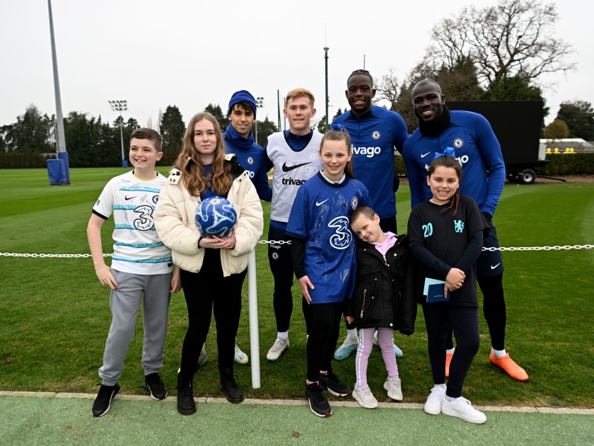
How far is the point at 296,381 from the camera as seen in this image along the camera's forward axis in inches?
133

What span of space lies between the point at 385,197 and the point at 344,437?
1897 mm

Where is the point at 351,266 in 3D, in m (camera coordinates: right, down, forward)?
(0.38, 0.30, 2.96)

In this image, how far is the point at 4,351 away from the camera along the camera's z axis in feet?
13.2

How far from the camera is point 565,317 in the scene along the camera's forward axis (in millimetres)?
4649

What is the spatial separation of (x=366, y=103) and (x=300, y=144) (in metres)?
0.66

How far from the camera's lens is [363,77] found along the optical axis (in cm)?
349

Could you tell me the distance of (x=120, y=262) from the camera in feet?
9.76

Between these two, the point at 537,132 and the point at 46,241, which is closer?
the point at 46,241

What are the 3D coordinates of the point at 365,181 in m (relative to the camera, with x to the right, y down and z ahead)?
(0.58, -0.35, 3.59)

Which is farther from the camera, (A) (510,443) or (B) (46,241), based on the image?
(B) (46,241)

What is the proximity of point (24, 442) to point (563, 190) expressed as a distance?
2319cm

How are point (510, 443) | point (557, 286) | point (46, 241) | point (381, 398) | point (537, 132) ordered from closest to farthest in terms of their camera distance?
1. point (510, 443)
2. point (381, 398)
3. point (557, 286)
4. point (46, 241)
5. point (537, 132)

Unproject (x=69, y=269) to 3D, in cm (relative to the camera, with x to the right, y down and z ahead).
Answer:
(-375, 76, 707)

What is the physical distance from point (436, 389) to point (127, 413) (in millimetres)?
2136

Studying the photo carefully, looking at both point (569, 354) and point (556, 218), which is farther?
point (556, 218)

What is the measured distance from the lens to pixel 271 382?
3.36 metres

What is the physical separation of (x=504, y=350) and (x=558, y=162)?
100 ft

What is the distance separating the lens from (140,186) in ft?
9.89

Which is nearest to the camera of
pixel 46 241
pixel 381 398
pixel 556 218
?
pixel 381 398

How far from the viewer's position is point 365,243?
2990 mm

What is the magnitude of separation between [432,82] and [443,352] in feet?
6.58

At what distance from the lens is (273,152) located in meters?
3.58
